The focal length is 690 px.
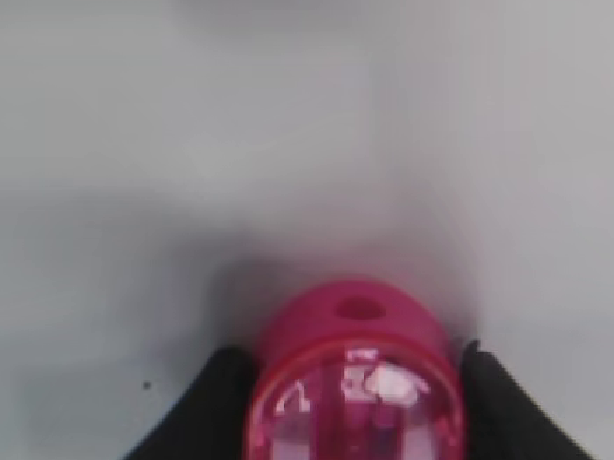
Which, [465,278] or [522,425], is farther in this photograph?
[465,278]

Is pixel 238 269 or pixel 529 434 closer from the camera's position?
pixel 529 434

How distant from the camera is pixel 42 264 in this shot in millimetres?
109

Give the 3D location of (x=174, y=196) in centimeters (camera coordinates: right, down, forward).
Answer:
(-2.0, -0.5, 10.6)

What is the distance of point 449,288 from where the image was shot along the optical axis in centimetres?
11.5

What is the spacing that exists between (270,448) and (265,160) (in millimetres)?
43

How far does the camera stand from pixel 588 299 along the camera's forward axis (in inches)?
4.63

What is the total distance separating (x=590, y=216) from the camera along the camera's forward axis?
11.1 cm

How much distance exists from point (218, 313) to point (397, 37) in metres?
0.05

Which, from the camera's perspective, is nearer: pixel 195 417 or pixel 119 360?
pixel 195 417

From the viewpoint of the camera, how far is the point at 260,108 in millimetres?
101

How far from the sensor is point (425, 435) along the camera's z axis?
4.03 inches

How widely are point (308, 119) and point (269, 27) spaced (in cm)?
1.4

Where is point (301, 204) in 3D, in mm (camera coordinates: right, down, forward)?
(-1, -4, 107)

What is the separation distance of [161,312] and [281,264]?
0.02m

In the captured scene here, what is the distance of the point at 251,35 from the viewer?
97 millimetres

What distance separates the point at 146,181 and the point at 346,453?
0.166ft

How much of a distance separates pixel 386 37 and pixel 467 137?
20 millimetres

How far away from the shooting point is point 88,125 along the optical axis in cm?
10.1

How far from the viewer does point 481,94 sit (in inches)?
4.01

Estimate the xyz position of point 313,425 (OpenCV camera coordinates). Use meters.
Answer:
(0.001, 0.029, 0.102)
